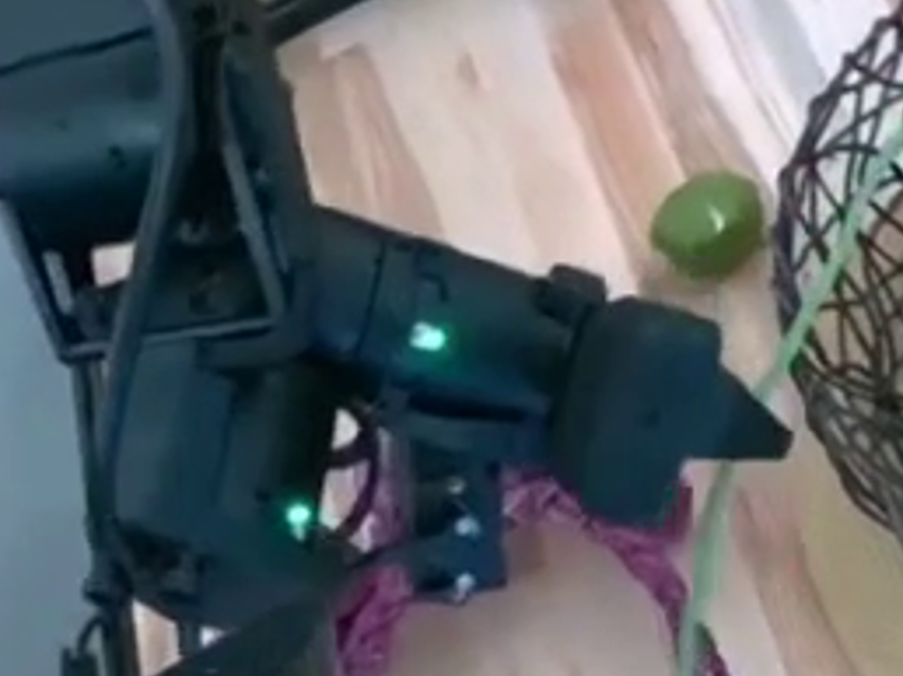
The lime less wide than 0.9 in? No.
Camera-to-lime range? 21.5 in.
